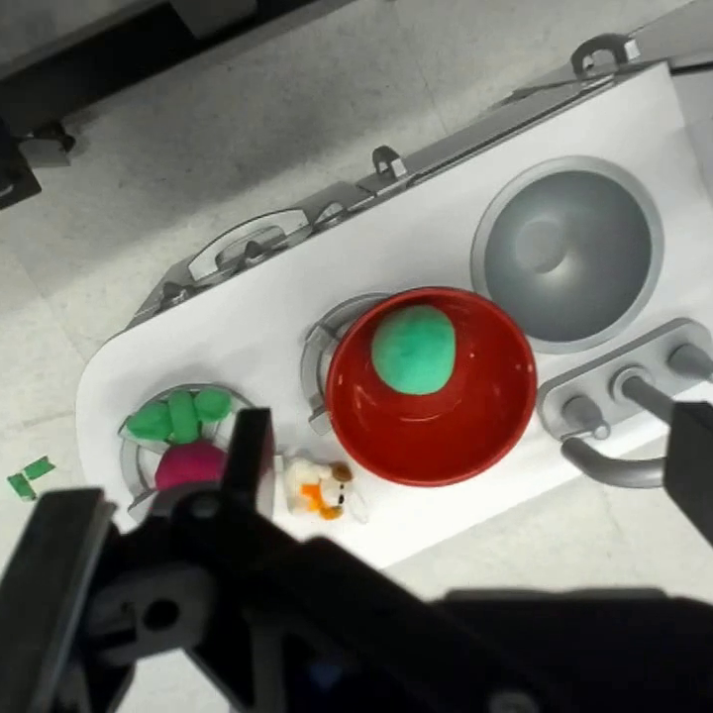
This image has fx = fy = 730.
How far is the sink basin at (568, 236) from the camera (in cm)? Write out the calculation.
Physical span ~ 15.3 cm
Edge pixels: (507, 185), (636, 314)
Span in the image = sqrt((636 - 507)**2 + (314 - 185)**2) = 182 px
Depth = focal length * physical span / span in the image = 730 * 15.3 / 182 = 61.4 cm
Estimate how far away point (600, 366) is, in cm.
62.5
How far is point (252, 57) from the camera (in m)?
0.95
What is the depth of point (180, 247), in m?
1.01
